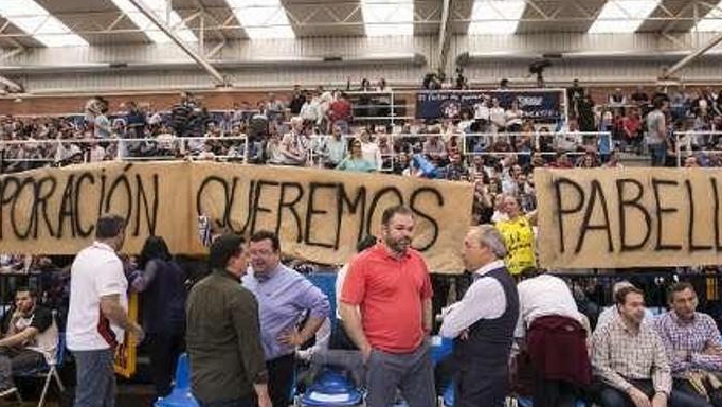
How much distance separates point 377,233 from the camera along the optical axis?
7.16 meters

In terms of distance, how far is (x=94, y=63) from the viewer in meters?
24.8

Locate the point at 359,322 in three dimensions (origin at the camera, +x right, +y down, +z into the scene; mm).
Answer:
(-10, 755, 4369)

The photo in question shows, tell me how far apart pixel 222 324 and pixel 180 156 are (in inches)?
419

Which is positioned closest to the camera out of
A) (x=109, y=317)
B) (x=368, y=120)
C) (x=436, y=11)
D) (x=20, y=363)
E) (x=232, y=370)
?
(x=232, y=370)

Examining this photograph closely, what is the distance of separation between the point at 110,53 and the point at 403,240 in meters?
23.2

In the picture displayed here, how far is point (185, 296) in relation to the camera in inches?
260

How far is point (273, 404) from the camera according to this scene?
16.6 feet

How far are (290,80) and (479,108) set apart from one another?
387 inches

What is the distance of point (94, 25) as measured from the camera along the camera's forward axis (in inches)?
901

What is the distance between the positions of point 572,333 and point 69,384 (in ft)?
19.1

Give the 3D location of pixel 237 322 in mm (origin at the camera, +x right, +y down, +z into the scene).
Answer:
(-707, 683, 3958)

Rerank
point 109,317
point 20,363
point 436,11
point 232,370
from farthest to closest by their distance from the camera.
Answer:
1. point 436,11
2. point 20,363
3. point 109,317
4. point 232,370

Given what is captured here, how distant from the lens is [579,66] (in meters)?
24.2

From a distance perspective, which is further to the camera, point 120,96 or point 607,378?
point 120,96

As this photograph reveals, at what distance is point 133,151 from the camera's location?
15.3 metres

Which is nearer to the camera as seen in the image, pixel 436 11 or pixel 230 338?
pixel 230 338

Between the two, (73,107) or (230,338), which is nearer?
(230,338)

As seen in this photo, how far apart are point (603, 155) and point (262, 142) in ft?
22.2

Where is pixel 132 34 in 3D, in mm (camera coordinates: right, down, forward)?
(-7747, -5728, 23796)

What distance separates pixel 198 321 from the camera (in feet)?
13.3

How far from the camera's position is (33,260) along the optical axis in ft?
32.5

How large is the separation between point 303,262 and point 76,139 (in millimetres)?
9825
